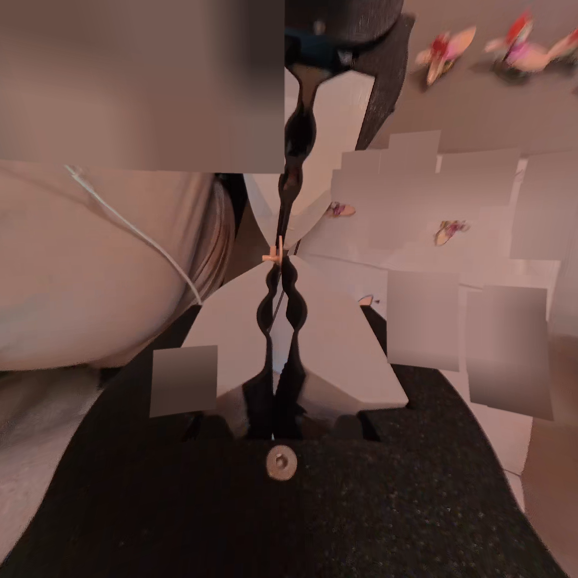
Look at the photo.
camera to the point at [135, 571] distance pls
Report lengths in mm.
Approx. 38 mm
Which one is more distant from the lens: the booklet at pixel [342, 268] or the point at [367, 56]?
The booklet at pixel [342, 268]
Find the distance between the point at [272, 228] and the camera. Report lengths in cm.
Approx. 13.6 cm
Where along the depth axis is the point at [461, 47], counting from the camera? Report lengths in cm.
Approx. 20.3 cm
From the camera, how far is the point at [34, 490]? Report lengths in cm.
Approx. 15.9 cm
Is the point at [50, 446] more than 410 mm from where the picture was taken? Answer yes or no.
No
